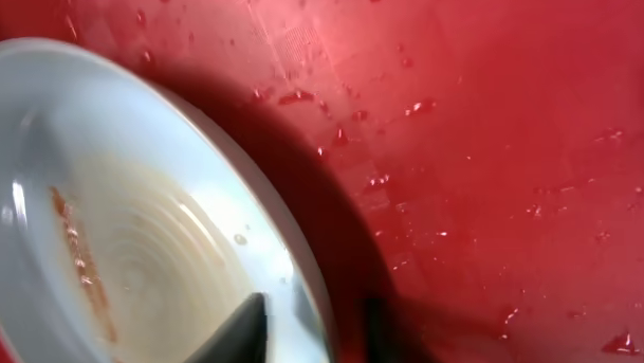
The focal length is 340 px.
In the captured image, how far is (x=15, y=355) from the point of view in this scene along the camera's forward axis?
0.149 m

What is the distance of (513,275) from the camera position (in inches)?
3.17

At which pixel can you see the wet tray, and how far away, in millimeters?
(489, 152), 75 millimeters

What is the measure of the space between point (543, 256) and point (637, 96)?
0.036 meters

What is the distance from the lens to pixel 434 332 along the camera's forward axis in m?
0.092

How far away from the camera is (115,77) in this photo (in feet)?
0.320

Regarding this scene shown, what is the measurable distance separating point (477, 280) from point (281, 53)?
2.94 inches

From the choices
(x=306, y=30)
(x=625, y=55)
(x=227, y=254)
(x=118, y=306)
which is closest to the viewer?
(x=625, y=55)

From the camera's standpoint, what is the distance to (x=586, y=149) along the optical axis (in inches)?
2.68

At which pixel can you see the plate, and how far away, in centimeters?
(118, 257), 12.9 centimeters

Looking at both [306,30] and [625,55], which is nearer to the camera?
[625,55]

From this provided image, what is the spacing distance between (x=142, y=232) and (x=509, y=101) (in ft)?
0.383

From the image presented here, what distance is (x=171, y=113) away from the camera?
0.094 meters

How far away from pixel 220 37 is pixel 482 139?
7.2cm

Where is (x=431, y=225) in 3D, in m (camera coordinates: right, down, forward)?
(0.027, 0.011, 0.085)

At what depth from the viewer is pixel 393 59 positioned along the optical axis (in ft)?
0.254

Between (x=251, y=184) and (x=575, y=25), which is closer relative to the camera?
(x=575, y=25)

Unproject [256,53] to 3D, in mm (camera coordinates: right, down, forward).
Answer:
(-17, -34, 90)

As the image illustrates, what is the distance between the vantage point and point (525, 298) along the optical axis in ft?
0.265
